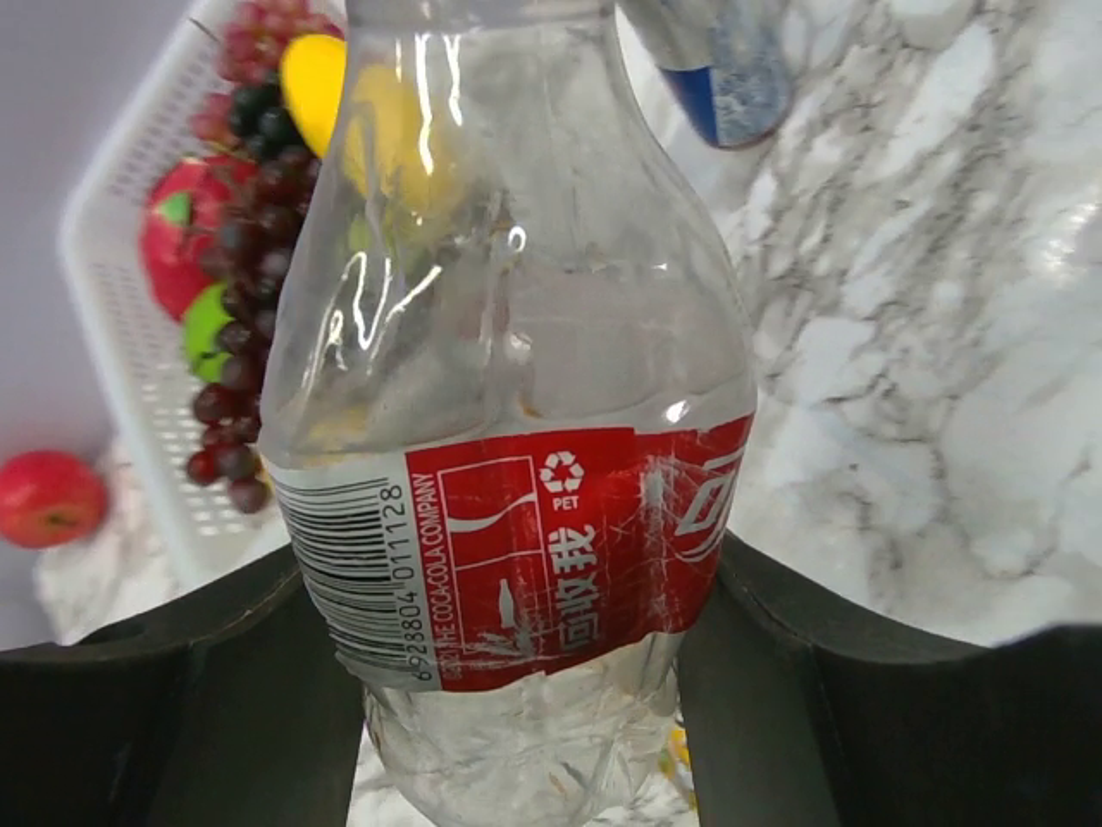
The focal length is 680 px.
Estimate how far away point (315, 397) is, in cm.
7.4
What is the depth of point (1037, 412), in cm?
25.9
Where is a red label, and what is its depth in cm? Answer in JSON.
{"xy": [572, 541], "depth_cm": 7.4}
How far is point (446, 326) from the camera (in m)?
0.076
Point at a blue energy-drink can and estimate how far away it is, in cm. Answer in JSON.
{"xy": [717, 52], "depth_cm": 27.5}
